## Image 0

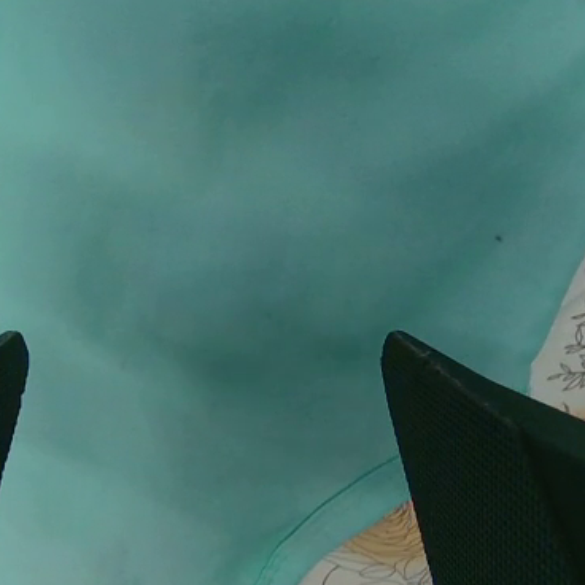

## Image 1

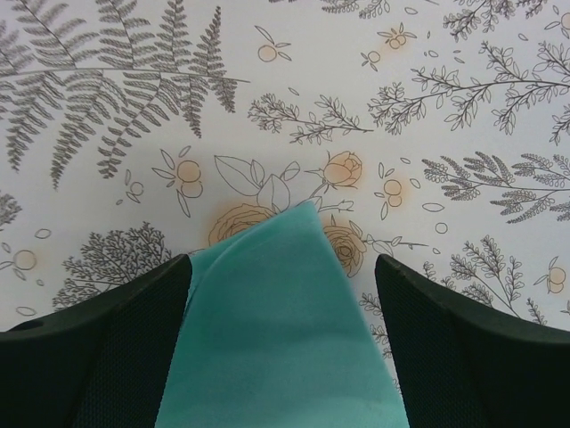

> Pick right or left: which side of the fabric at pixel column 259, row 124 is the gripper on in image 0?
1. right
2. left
2
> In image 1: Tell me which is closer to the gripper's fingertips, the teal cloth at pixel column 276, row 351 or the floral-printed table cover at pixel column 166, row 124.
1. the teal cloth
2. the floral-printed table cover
1
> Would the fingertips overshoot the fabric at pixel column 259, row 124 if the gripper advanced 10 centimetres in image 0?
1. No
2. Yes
2
